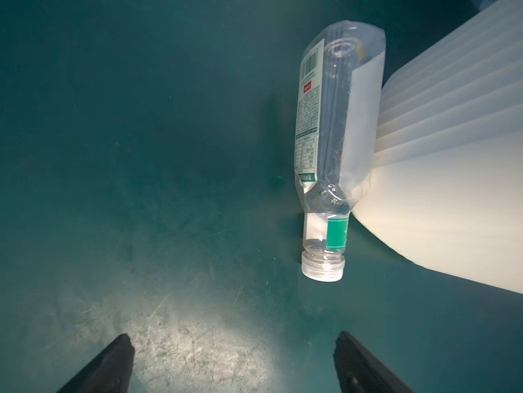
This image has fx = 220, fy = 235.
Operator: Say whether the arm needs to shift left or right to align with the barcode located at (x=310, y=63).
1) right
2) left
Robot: 1
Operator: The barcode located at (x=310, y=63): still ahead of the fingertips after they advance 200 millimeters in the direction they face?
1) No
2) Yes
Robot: 1
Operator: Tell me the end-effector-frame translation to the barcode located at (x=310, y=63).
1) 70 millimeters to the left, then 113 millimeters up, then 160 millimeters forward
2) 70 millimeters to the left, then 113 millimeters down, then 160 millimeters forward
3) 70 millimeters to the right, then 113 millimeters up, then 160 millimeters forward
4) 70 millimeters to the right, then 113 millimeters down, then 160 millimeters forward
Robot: 3
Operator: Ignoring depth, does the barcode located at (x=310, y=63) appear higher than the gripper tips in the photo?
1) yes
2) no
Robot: 1
